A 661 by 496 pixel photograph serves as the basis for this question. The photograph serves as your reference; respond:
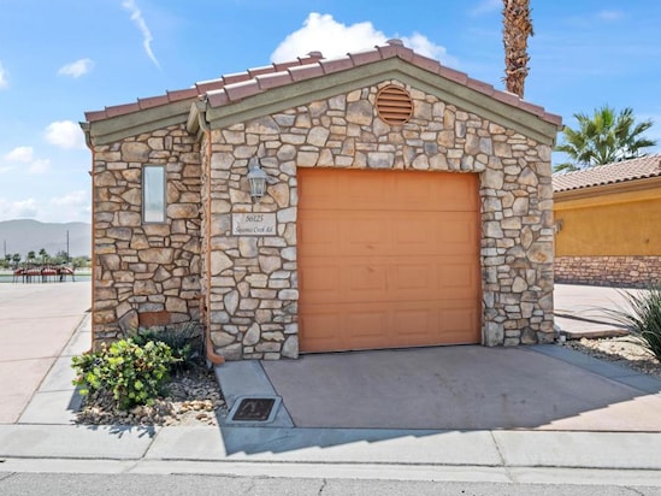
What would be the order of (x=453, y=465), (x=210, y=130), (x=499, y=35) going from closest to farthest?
(x=453, y=465) → (x=210, y=130) → (x=499, y=35)

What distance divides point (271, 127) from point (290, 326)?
9.25ft

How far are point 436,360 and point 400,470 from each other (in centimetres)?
334

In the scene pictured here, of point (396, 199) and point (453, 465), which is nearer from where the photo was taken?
point (453, 465)

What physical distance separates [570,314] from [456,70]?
231 inches

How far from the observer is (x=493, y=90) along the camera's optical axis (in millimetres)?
8576

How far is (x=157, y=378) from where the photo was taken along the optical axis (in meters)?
6.24

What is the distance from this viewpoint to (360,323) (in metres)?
8.33

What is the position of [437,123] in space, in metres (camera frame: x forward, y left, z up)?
(8.48, -1.65, 1.92)

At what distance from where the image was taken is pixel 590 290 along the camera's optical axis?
1749 cm

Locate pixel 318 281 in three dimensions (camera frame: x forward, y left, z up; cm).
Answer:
(816, 18, -49)

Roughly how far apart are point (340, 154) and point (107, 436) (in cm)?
474

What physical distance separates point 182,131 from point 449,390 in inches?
223

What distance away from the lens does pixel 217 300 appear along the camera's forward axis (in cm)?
757

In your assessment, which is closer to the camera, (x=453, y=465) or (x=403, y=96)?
(x=453, y=465)

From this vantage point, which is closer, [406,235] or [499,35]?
[406,235]

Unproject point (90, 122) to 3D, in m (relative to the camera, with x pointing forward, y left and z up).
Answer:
(8.39, 3.60, 1.89)

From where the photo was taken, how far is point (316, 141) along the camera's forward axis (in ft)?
26.1

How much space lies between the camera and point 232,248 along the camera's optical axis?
763 centimetres

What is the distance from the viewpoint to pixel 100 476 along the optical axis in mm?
4561

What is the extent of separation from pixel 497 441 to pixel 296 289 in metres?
3.61

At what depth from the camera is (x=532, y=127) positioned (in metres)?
8.87

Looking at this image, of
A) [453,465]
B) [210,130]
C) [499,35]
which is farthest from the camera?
[499,35]
